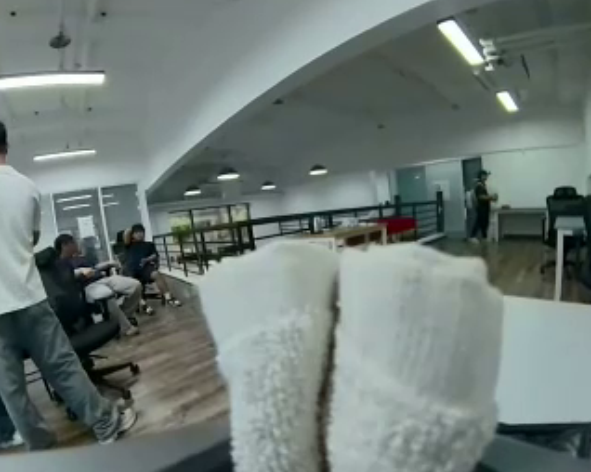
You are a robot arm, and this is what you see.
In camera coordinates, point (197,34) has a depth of 335.4 centimetres.
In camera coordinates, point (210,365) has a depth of 198.2 centimetres.
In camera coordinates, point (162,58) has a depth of 378.9 centimetres.
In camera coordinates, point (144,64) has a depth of 382.2 centimetres.
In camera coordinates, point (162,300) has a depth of 398.1 centimetres.
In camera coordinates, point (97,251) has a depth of 587.5 centimetres.
